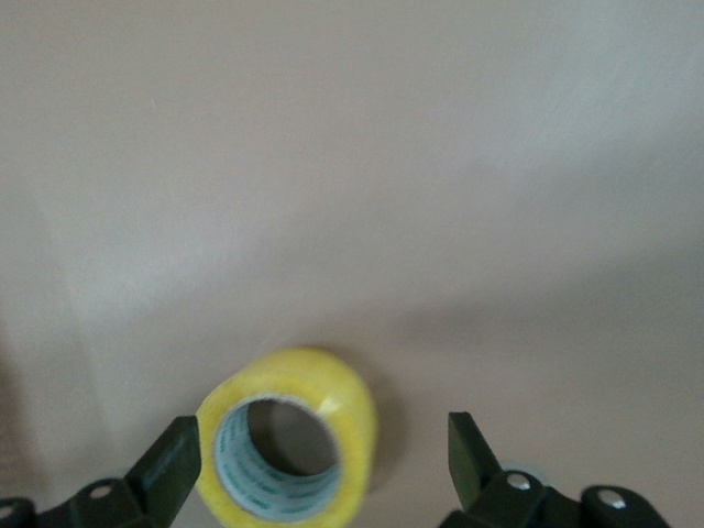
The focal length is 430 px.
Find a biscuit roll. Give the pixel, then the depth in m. I don't see any biscuit roll in this image.
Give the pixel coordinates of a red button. I can't spot any red button.
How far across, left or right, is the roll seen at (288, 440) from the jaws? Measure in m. About 0.034 metres left.
